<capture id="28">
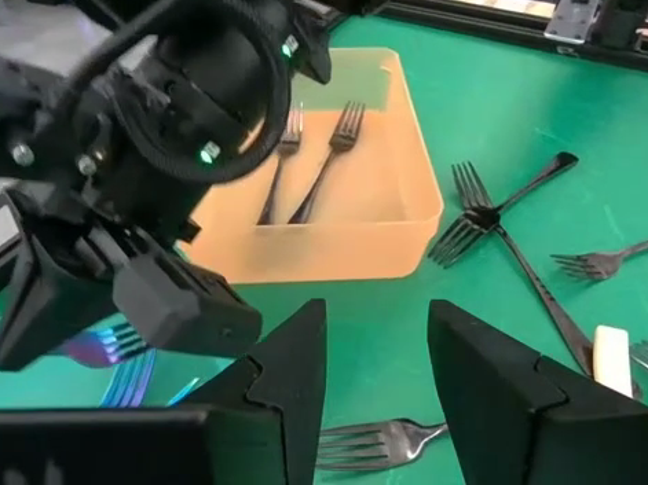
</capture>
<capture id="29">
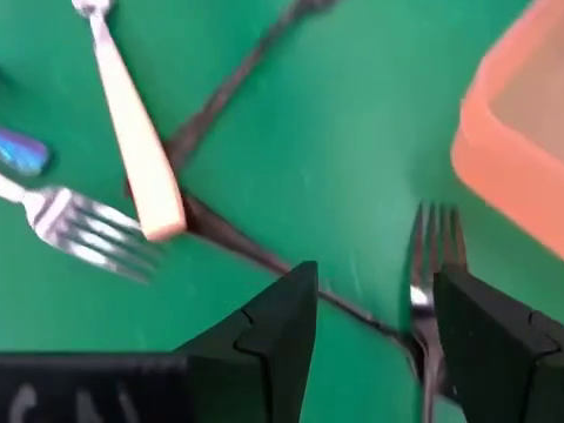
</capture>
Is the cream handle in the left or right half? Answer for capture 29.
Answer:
left
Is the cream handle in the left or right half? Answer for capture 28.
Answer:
right
